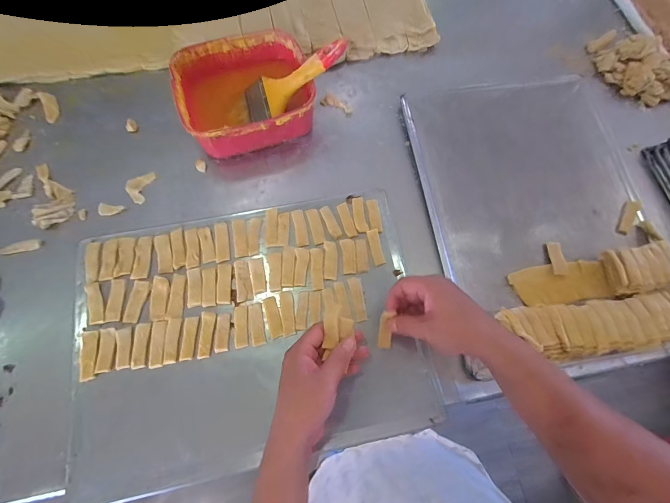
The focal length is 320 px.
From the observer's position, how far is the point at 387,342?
15.37 inches

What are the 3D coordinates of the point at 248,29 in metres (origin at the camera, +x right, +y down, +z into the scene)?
(-0.155, -0.397, 0.570)

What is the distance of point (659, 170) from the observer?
51.3cm

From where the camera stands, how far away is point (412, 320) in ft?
1.180

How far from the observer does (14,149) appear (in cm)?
50.3

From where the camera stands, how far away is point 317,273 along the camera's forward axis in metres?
0.451

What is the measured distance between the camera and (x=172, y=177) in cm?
49.5

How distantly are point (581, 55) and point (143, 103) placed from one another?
800 mm

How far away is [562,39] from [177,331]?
874 millimetres

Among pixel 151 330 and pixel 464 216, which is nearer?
pixel 151 330

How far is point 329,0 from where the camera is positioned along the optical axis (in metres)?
0.601

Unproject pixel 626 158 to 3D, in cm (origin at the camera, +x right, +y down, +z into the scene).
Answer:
(47.5, -15.2, 52.0)

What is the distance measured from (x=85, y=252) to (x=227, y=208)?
204 mm

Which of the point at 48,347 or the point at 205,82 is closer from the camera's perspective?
the point at 48,347

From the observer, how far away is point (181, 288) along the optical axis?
0.442m

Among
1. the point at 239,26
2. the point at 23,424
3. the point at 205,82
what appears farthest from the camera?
the point at 239,26

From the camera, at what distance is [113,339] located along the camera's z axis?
41.9cm

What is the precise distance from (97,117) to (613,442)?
76.7 centimetres

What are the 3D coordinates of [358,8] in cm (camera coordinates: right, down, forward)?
(4.5, -45.1, 59.3)

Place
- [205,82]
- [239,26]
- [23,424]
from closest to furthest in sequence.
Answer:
1. [23,424]
2. [205,82]
3. [239,26]

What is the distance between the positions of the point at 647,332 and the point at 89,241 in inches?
29.79

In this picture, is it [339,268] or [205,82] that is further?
[205,82]

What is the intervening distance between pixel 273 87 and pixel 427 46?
306 millimetres
